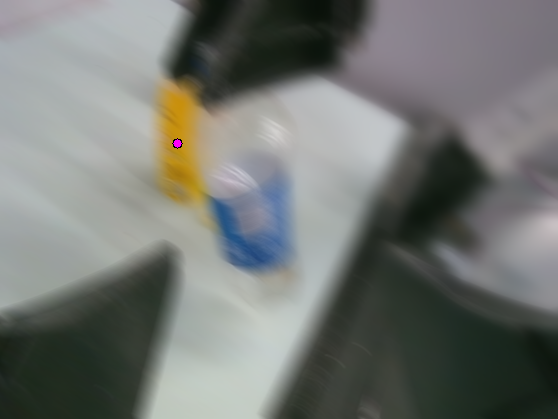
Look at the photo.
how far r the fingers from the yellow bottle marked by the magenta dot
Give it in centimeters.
The gap is 27.9 centimetres.
